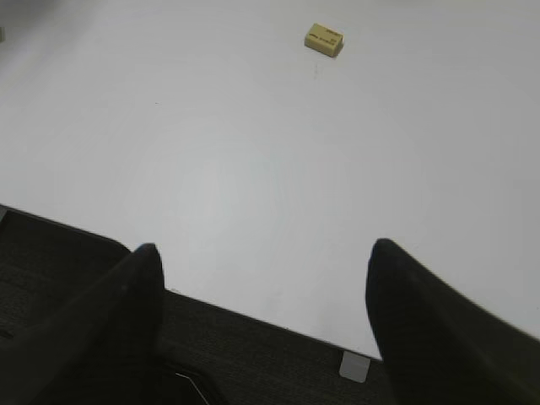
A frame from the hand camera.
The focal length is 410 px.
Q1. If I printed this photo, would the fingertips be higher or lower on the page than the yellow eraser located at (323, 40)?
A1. lower

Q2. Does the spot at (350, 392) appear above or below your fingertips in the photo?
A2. below

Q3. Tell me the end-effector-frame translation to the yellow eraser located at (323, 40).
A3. 59mm right, 37mm up, 316mm forward

